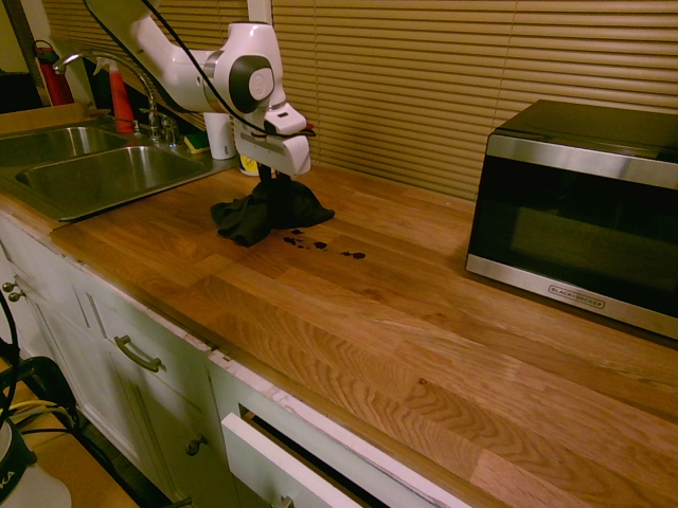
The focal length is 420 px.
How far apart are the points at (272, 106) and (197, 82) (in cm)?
13.8
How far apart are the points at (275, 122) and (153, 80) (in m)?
0.198
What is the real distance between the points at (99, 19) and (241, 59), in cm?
18.2
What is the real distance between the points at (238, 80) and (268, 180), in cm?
26.4
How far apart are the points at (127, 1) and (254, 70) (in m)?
0.206
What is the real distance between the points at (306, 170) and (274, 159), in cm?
7.0
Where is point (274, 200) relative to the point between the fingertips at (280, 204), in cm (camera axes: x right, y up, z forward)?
-1.2, 1.0, 0.6
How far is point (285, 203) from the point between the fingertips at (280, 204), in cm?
2.9
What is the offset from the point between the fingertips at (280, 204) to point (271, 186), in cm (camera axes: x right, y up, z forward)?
-1.6, 3.6, -1.4
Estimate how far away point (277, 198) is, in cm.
89.5
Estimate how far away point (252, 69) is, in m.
0.627
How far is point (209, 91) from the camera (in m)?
0.634
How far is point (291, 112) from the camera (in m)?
0.749
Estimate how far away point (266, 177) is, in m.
0.856
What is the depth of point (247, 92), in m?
0.631
